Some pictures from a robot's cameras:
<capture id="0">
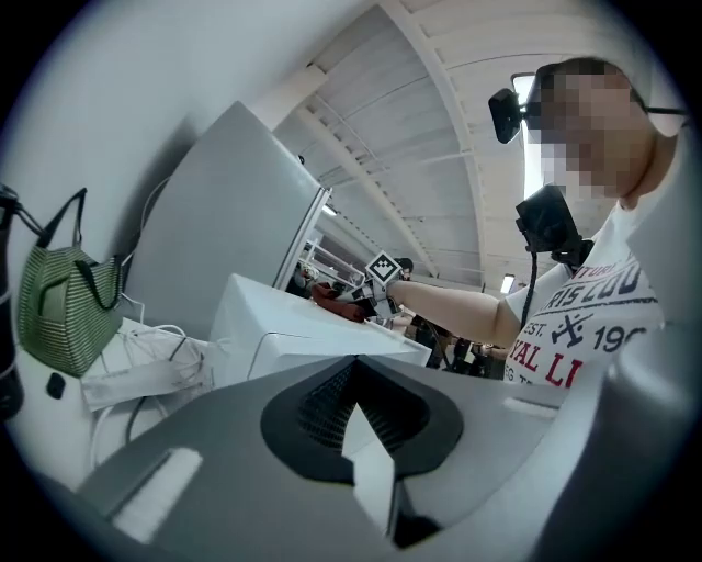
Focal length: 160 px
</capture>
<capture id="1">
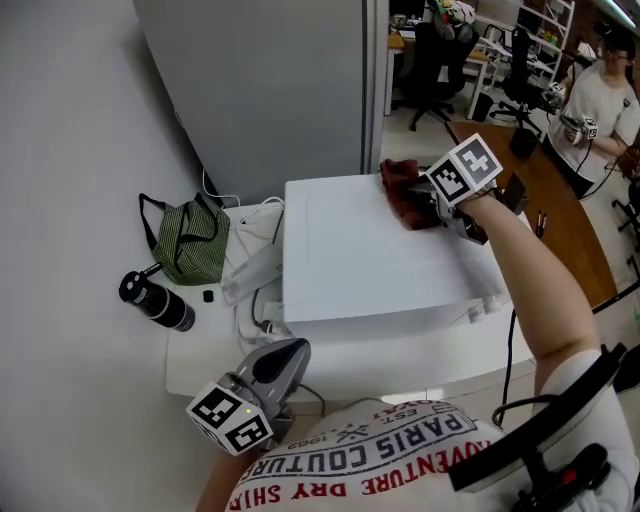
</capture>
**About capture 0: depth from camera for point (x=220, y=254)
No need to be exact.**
approximately 0.5m

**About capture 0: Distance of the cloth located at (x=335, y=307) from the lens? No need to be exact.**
approximately 0.4m

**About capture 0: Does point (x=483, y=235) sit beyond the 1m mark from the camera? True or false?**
true

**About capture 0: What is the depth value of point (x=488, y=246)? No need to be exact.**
approximately 2.8m

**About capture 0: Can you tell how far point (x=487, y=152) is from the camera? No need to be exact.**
approximately 1.1m

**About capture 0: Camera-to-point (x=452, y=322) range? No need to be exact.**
approximately 0.3m

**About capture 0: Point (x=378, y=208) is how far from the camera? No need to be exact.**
approximately 3.2m

